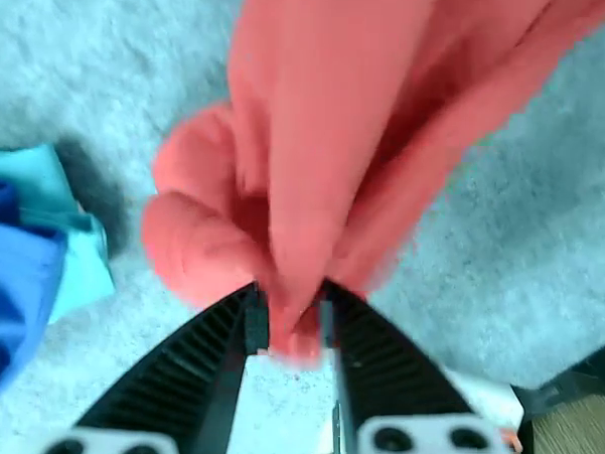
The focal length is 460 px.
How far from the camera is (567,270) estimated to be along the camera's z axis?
23.4 cm

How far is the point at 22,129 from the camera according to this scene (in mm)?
176

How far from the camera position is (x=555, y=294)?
242 mm

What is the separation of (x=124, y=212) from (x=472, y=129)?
151mm

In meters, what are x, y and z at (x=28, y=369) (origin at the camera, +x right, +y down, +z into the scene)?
(-0.145, 0.076, 0.240)

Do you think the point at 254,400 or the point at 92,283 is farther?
the point at 254,400

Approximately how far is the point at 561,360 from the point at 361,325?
215mm

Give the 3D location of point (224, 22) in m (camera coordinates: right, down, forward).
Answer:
(-0.028, -0.073, 0.163)

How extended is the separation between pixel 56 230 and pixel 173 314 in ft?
0.255

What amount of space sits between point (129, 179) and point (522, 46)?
0.542 ft

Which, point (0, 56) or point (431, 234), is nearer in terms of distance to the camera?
point (0, 56)

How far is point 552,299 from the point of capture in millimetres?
244

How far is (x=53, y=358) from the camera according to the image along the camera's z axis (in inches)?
9.33

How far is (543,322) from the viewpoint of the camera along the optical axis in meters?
0.253

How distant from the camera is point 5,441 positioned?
10.52 inches

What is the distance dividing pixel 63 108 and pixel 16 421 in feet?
0.623

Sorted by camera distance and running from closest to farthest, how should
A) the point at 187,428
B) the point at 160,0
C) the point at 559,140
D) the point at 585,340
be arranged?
1. the point at 187,428
2. the point at 160,0
3. the point at 559,140
4. the point at 585,340

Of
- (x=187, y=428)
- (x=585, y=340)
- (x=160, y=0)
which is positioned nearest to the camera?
(x=187, y=428)

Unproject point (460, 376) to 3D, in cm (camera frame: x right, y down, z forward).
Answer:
(9.1, 8.6, 26.9)

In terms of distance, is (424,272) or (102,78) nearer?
(102,78)

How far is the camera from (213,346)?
0.102m

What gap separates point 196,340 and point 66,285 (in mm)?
109

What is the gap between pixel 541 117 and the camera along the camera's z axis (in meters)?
0.192
